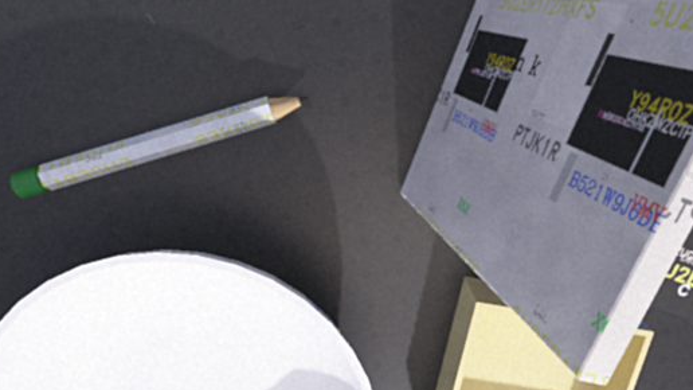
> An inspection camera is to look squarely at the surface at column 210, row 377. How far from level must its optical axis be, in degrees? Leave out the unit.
90
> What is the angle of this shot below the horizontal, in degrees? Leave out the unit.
76
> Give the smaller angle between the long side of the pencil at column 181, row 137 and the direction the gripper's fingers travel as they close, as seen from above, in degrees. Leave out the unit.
16
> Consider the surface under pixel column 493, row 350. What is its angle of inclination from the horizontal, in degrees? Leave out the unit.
0
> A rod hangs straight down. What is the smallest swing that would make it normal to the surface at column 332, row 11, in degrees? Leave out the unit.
0
